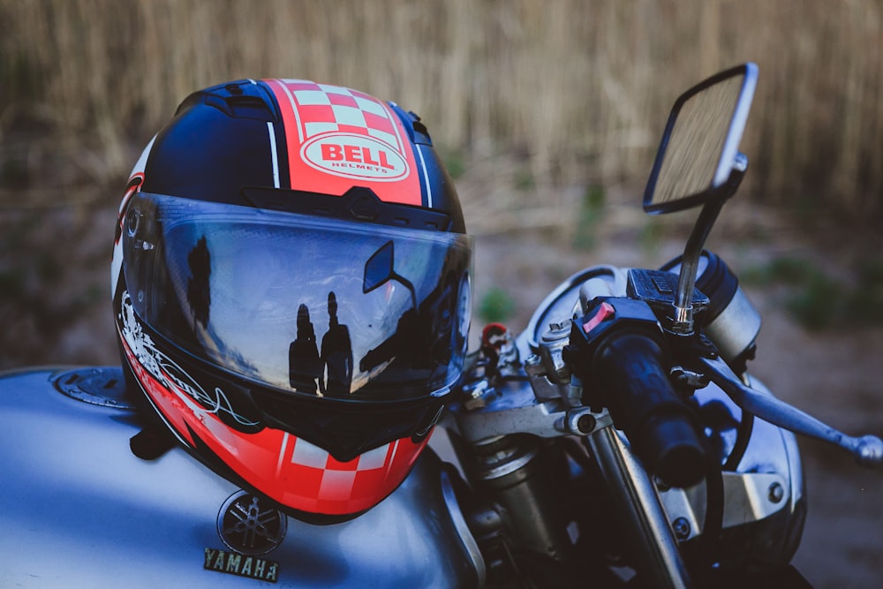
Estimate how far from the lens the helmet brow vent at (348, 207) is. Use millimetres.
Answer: I'd estimate 769 millimetres.
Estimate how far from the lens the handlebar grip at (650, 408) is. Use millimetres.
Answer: I'd estimate 595 millimetres.
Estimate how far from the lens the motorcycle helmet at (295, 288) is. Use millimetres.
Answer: I'd estimate 744 millimetres.
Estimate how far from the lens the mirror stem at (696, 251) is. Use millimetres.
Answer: I'd estimate 655 millimetres.
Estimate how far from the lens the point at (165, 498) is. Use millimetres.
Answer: I'd estimate 750 millimetres.
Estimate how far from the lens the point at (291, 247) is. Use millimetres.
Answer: I'd estimate 750 millimetres.
